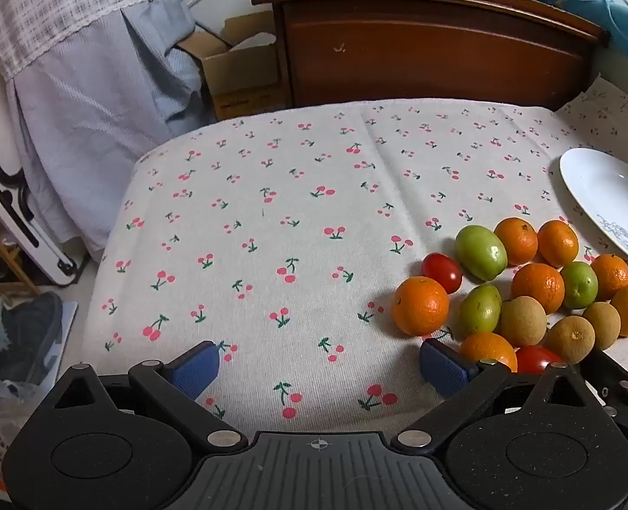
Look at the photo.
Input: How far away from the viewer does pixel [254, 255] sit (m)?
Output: Around 0.204m.
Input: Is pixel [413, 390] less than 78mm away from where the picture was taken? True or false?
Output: false
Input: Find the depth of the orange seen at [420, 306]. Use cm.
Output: 14.3cm or so.
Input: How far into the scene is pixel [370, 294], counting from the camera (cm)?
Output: It's about 17.6cm away.
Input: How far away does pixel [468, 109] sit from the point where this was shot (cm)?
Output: The camera is 33.3cm from pixel [468, 109].
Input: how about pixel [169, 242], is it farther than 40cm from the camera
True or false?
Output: false
